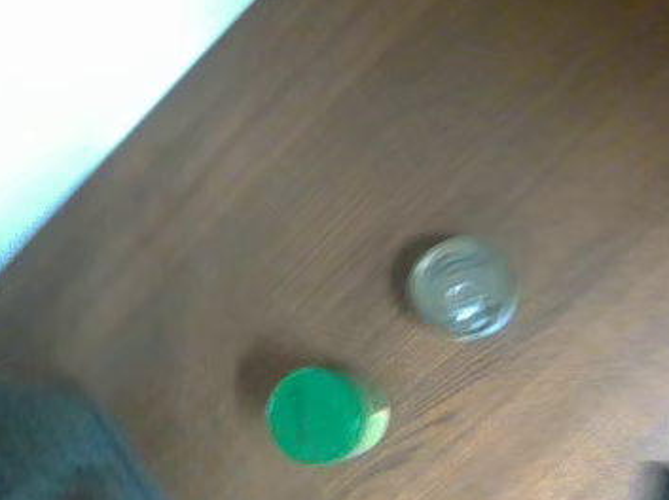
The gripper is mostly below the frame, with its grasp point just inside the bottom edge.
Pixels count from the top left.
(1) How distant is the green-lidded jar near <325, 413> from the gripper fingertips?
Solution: About 33.1 cm.
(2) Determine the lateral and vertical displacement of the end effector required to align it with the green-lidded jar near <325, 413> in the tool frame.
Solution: Left by 4.0 cm / down by 19.2 cm.
